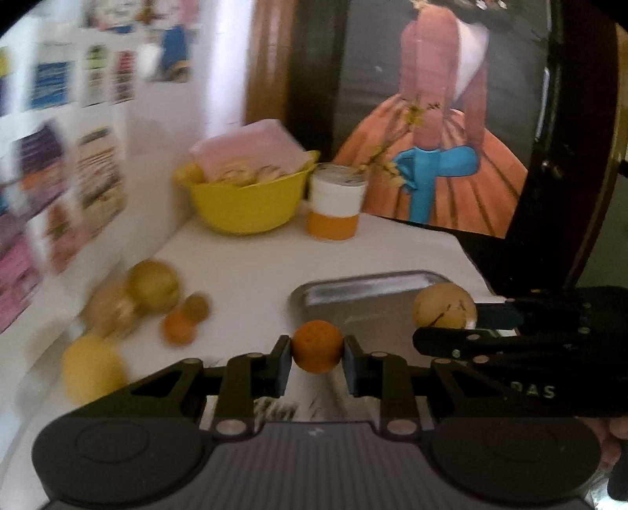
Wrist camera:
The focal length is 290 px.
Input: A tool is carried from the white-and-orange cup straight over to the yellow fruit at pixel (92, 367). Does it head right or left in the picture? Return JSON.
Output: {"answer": "left"}
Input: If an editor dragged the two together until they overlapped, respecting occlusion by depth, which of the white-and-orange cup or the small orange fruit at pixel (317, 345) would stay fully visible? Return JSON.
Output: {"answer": "the small orange fruit"}
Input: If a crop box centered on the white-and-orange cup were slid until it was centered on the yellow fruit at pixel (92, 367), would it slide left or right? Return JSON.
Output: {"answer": "left"}
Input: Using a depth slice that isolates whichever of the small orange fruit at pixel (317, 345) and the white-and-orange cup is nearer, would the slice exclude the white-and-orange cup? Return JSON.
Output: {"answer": "yes"}
